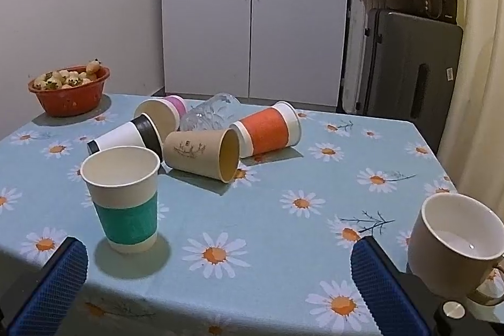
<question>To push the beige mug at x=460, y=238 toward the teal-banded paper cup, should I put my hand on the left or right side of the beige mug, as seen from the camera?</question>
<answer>right</answer>
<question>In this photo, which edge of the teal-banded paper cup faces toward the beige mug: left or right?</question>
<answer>right</answer>
